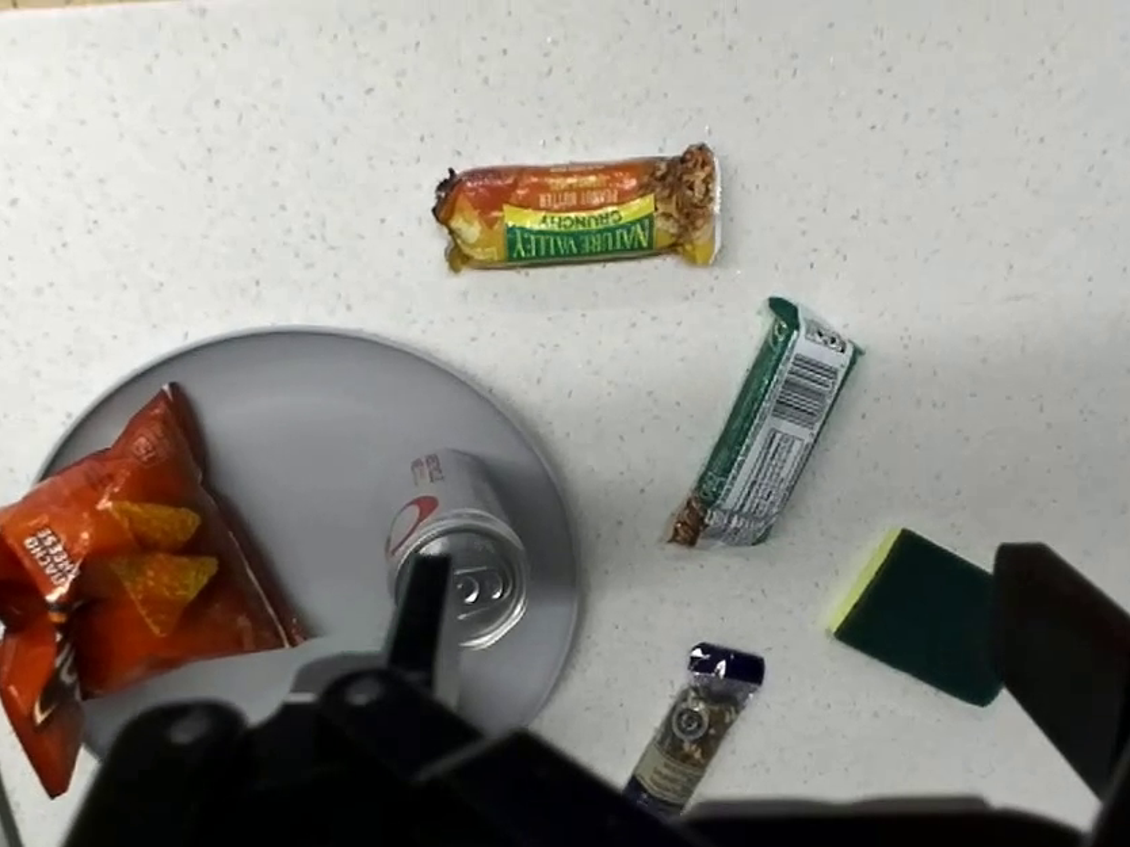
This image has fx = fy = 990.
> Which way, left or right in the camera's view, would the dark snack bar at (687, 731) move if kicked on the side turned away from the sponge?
right
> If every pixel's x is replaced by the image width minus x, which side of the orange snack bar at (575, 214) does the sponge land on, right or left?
left
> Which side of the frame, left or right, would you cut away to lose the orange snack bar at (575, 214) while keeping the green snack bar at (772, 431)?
left
